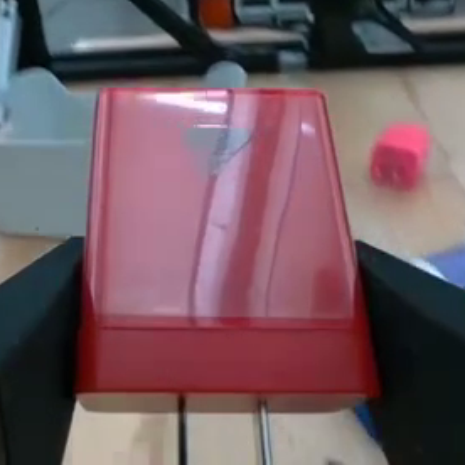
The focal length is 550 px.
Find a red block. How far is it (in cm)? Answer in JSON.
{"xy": [221, 219], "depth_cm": 9.2}
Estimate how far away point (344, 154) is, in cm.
44.4
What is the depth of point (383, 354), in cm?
8.3
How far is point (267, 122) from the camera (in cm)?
10.2
